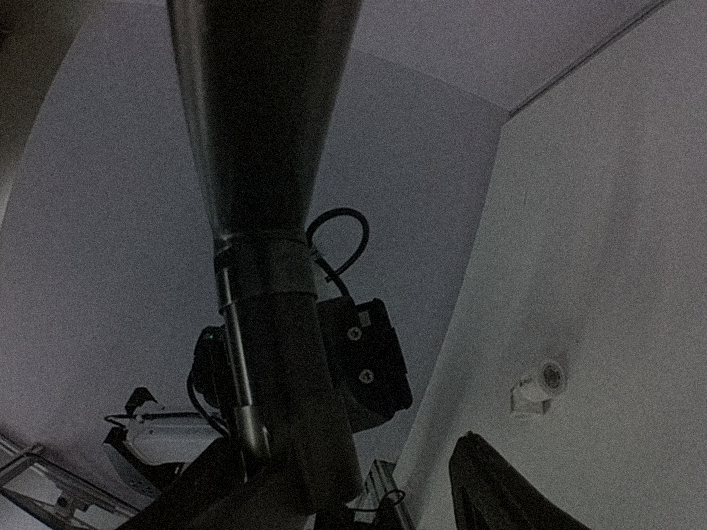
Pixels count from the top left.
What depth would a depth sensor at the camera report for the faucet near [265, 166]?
around 7.0 centimeters

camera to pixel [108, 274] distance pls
around 62.4 centimeters

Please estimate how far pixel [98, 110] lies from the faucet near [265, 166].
around 80.3 centimeters

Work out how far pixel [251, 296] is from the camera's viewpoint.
around 9.2 centimeters

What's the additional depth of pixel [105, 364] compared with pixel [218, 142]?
around 55.7 centimeters

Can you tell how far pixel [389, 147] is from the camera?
around 68.1 centimeters

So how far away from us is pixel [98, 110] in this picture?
around 62.7 centimeters

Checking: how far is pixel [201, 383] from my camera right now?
around 25.7 centimeters

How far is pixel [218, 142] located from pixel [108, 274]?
around 70.5 centimeters

